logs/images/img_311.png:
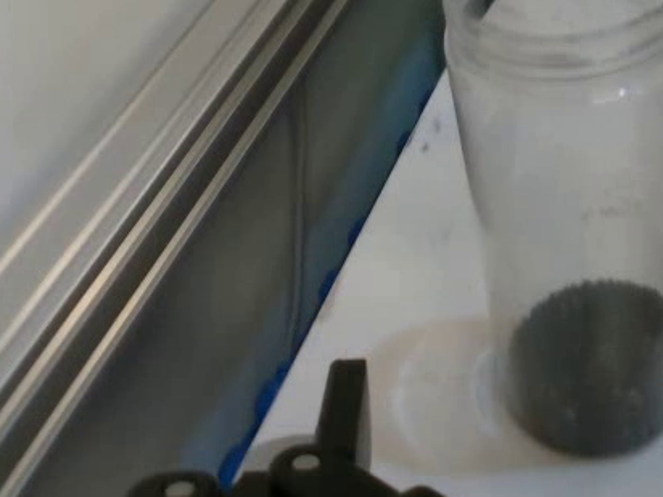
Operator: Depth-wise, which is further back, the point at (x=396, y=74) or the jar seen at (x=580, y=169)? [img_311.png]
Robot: the point at (x=396, y=74)
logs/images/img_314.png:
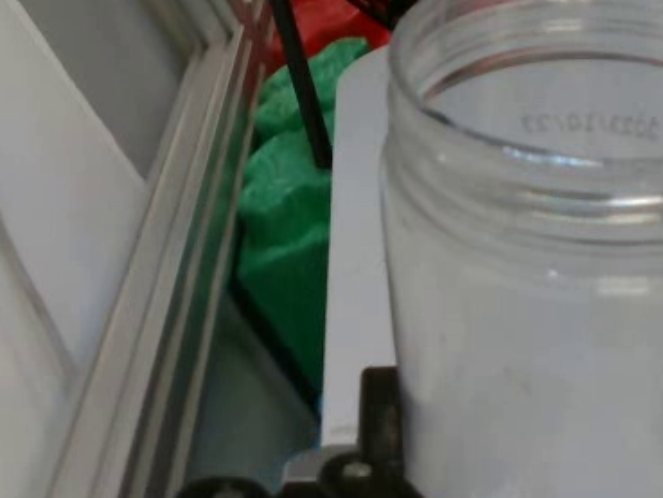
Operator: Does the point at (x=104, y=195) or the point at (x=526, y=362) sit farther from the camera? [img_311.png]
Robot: the point at (x=104, y=195)
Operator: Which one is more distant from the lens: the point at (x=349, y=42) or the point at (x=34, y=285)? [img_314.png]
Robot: the point at (x=349, y=42)
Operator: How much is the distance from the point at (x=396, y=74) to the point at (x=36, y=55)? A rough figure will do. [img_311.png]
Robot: about 47 centimeters
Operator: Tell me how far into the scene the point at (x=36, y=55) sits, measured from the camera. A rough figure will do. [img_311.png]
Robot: about 53 centimeters
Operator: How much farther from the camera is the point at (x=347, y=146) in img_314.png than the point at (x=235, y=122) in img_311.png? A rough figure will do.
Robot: 18 centimeters
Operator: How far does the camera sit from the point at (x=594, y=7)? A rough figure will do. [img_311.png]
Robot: about 25 centimeters
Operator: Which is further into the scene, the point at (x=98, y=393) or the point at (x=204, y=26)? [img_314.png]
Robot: the point at (x=204, y=26)
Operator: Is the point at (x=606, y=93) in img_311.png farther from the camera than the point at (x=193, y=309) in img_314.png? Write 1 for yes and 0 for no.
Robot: 0
